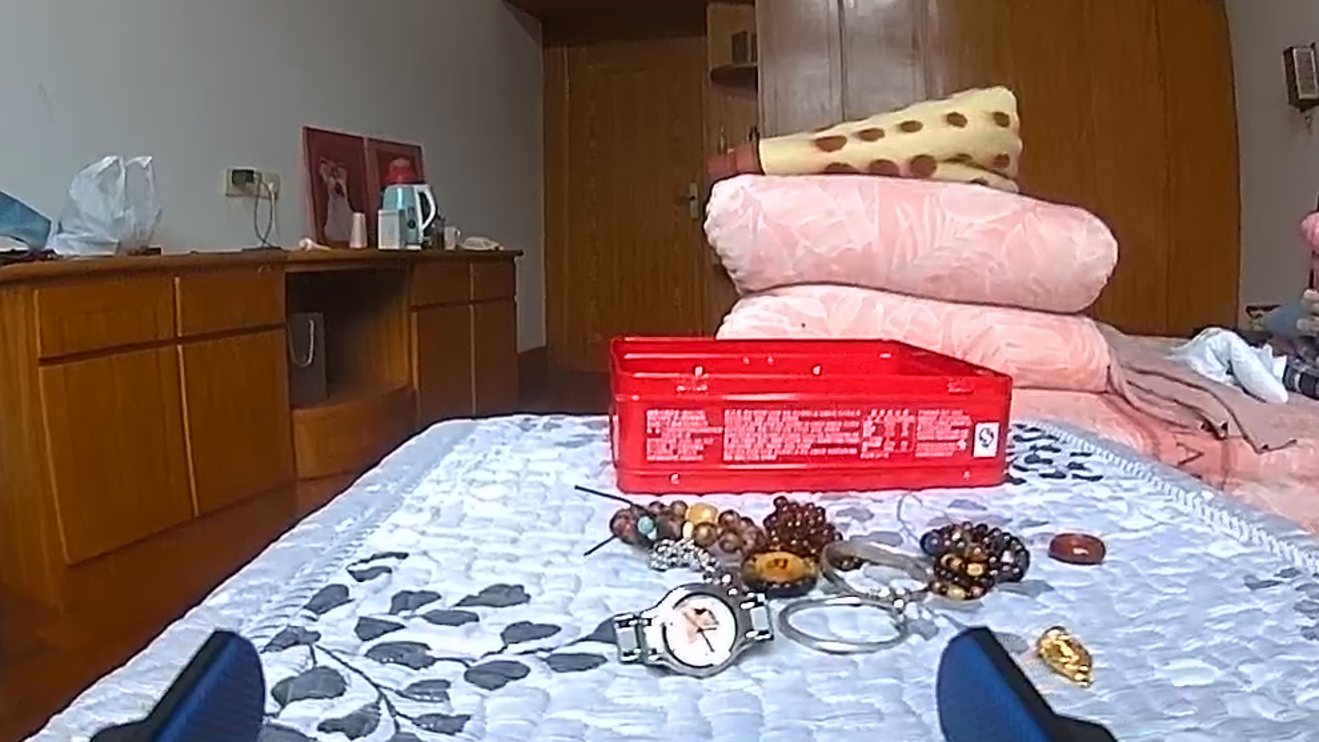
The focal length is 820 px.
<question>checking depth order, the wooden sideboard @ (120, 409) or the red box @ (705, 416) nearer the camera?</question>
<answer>the red box</answer>
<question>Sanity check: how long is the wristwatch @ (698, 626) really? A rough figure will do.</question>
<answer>5 centimetres</answer>
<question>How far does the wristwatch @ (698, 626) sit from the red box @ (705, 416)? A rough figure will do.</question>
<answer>21 centimetres</answer>
